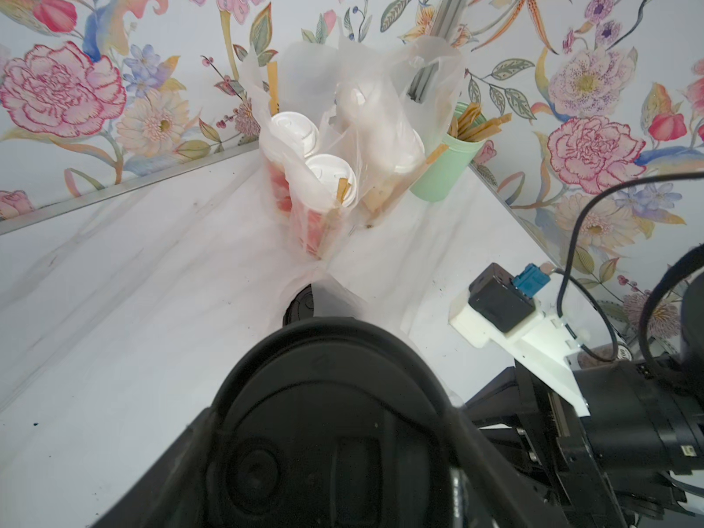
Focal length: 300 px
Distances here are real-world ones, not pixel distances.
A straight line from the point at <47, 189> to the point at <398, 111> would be 61.2 cm long.
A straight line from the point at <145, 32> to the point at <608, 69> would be 73.7 cm long.
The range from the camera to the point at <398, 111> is 36.4 cm.
